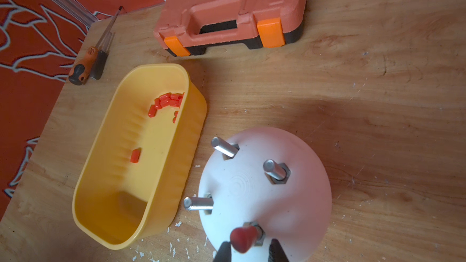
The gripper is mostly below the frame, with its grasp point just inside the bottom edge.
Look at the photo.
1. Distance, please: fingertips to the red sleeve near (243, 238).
0.6 in
